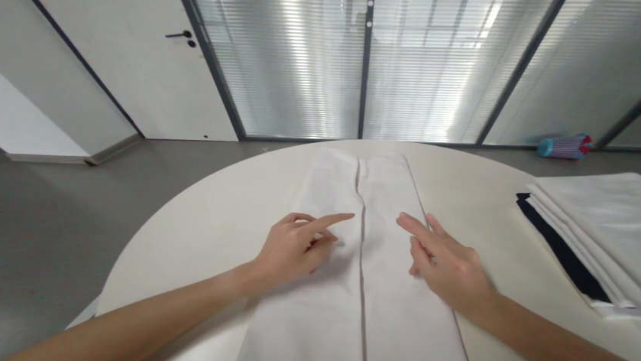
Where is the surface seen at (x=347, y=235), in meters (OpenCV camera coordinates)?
(0.043, 0.113, 0.363)

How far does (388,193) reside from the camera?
460mm

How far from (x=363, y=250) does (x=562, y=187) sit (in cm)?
31.0

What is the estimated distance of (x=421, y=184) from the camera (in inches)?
19.54

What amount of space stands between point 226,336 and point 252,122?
12.090ft

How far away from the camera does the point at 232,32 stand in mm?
3576

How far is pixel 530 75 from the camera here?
1867 millimetres

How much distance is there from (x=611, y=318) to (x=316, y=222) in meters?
0.38

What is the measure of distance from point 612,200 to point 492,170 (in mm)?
293

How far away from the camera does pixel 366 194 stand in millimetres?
457

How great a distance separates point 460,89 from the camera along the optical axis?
6332mm

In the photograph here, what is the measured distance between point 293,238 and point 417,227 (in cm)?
13.5

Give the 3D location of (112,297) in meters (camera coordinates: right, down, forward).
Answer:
(-0.264, 0.200, 0.323)

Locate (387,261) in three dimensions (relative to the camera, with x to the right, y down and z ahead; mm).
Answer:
(94, 149, 316)

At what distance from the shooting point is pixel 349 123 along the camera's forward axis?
18.714 feet

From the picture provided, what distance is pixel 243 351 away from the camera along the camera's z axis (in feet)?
0.78

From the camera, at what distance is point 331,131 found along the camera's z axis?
20.679 feet
